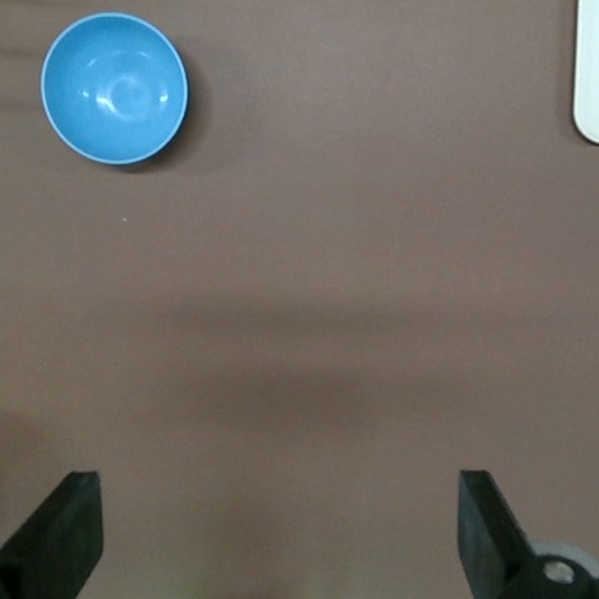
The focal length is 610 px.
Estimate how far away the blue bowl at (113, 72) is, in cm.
55.3
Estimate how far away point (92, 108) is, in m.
0.585
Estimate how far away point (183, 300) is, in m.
0.635
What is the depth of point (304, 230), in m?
0.622
